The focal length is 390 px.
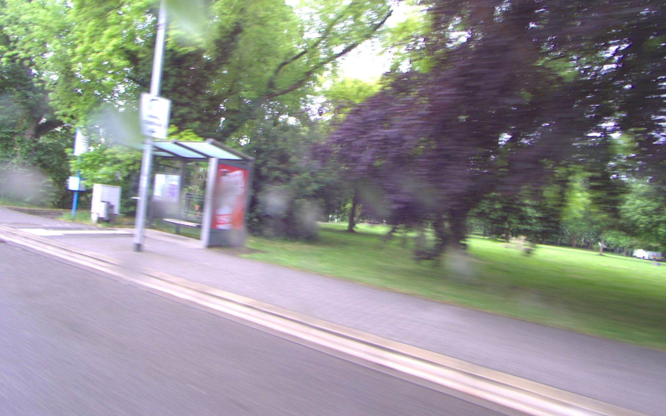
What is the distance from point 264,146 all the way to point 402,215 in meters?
8.57

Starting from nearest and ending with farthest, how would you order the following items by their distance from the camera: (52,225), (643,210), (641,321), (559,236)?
(641,321) → (559,236) → (52,225) → (643,210)

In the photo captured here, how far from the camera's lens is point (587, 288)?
1278 cm

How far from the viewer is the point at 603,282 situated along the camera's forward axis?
14.9m

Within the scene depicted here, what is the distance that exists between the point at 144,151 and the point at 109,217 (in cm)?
245

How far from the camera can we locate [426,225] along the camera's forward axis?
1162 cm

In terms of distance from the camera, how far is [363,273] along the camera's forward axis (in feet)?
29.9

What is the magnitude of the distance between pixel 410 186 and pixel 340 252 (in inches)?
278

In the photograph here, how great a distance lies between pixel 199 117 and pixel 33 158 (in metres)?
10.2

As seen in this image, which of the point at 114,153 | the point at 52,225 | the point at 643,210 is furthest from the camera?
the point at 643,210

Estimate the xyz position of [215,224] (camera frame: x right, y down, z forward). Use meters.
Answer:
(-3.21, 0.42, 10.45)

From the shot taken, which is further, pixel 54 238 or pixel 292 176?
pixel 292 176

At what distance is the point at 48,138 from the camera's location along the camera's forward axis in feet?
68.2

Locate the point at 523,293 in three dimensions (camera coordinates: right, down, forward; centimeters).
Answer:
(460, 200, 944)

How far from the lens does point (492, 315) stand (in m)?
6.53

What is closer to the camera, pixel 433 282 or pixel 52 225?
pixel 433 282

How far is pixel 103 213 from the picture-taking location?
12.7 m

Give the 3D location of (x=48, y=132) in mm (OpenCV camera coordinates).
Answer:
(-15332, -3903, 20575)

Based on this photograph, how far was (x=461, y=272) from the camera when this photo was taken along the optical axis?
1302 cm

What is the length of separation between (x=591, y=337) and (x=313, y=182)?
1054cm

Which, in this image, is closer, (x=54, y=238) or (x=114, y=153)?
(x=54, y=238)

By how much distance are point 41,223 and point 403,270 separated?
11.7 meters

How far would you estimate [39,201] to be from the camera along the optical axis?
18924mm
